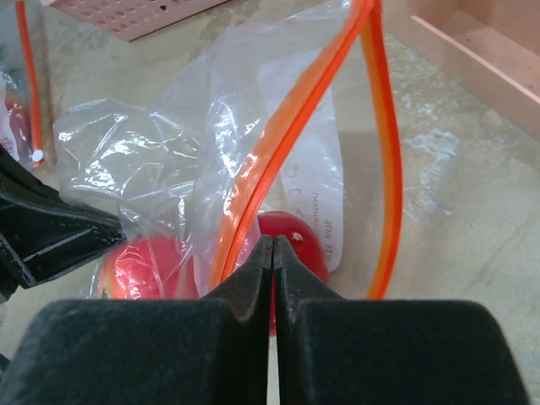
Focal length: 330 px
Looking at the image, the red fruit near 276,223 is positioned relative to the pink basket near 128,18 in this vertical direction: down.
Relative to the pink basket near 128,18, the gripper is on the right.
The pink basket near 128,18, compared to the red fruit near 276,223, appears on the left side in the image.
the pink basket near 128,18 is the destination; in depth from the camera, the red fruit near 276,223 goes farther
